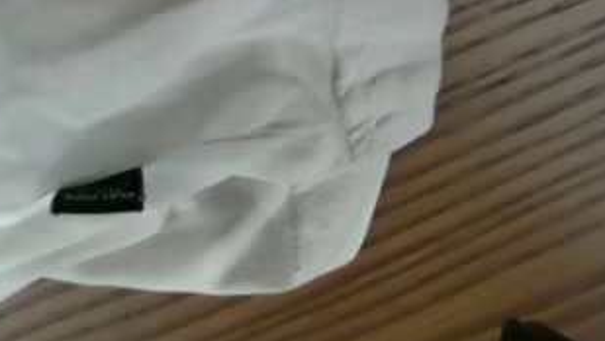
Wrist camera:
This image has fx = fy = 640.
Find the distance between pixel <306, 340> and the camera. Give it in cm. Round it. 19 cm
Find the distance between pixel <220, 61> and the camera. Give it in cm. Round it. 11 cm
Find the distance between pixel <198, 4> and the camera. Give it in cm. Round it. 10 cm
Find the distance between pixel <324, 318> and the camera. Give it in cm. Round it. 19 cm
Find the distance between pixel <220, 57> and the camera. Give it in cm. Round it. 11 cm
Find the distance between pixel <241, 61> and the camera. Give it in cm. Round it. 11 cm
